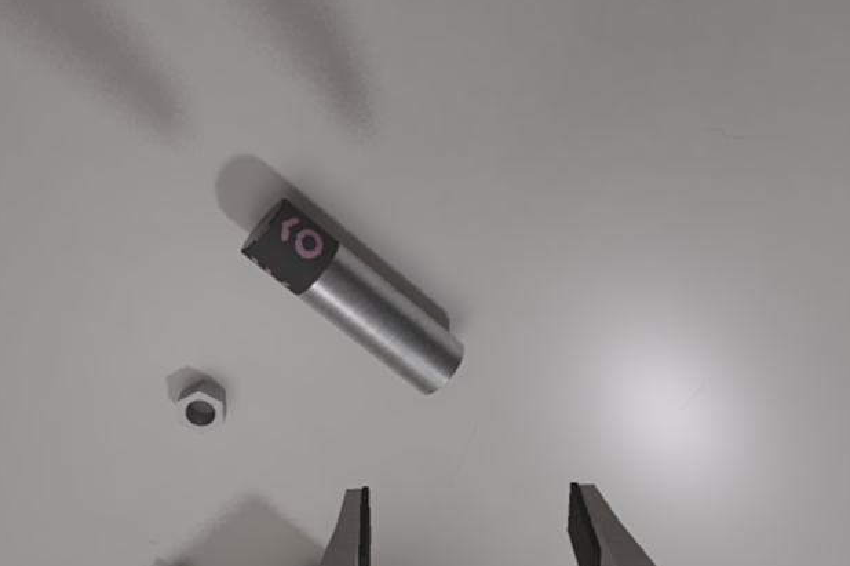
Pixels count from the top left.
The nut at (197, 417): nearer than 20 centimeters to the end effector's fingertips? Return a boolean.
true

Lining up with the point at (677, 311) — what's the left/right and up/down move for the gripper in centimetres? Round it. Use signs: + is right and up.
7, 1

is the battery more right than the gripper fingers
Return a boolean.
false

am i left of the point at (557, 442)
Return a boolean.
true

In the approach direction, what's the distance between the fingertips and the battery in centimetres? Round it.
6

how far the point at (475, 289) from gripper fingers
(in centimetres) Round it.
8

